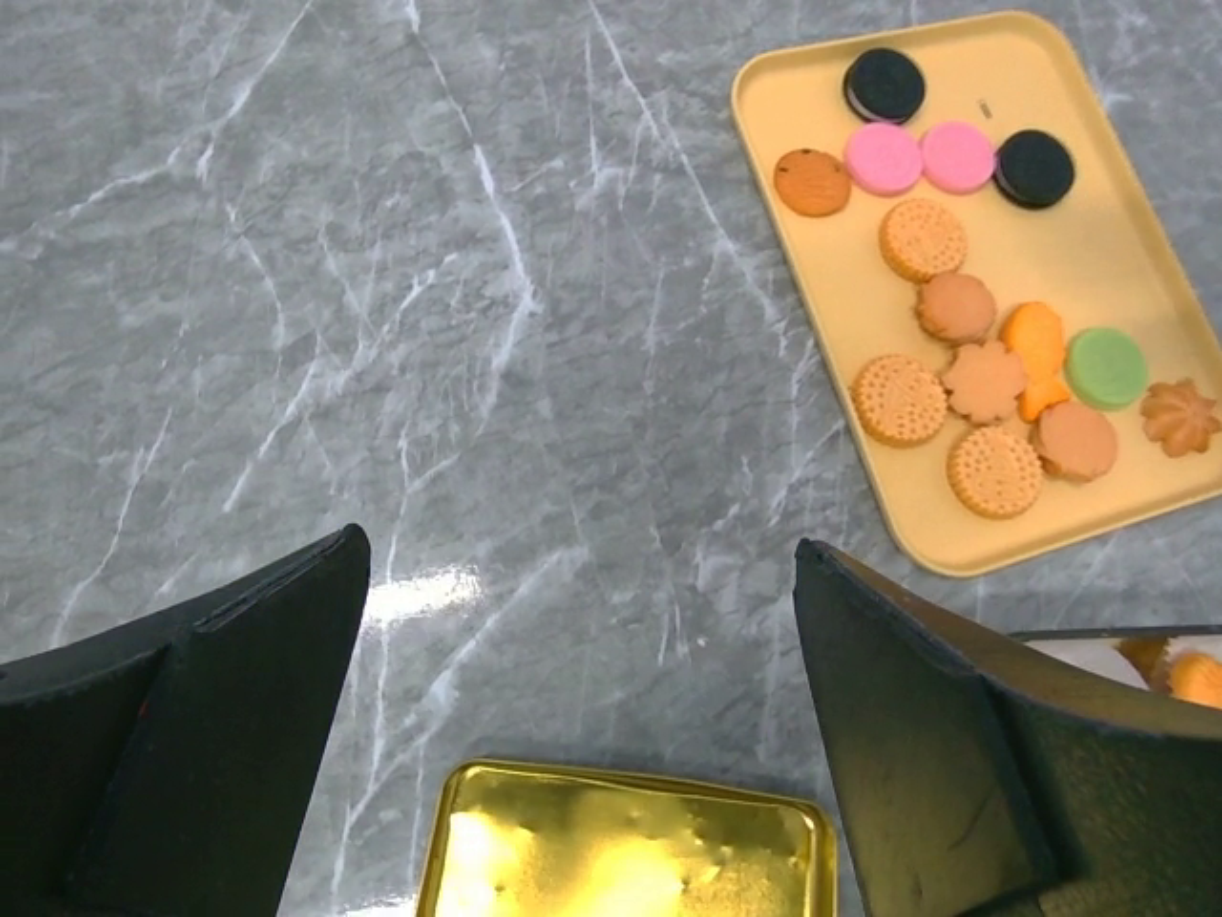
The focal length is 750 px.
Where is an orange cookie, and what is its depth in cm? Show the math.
Pixel: (898, 392)
Edge pixels: (878, 358), (920, 442)
Size in the image = √((920 - 878)² + (442 - 358)²) = 94 px
Physical size ≈ 4.8 cm
Distance from the camera = focal length × physical size / size in the image = 750 × 4.8 / 94 = 38.3 cm
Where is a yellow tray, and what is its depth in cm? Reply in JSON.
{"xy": [1093, 256], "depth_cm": 42.5}
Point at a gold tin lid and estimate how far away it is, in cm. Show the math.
Pixel: (531, 839)
Edge pixels: (432, 838), (833, 838)
Size in the image = 833 - 432 = 401 px
Physical size ≈ 17.7 cm
Distance from the camera = focal length × physical size / size in the image = 750 × 17.7 / 401 = 33.1 cm
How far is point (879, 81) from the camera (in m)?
0.43
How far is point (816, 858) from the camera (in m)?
0.33
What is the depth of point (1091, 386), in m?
0.40
